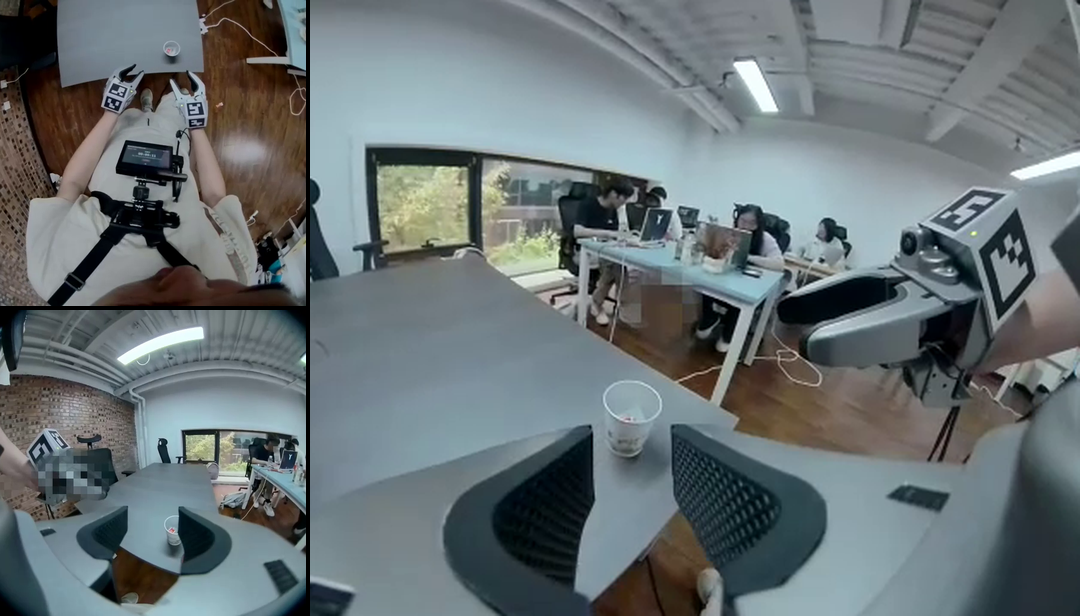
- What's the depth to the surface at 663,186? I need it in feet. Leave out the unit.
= 12.8
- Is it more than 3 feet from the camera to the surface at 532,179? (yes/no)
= Yes
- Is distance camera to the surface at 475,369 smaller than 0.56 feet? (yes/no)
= No
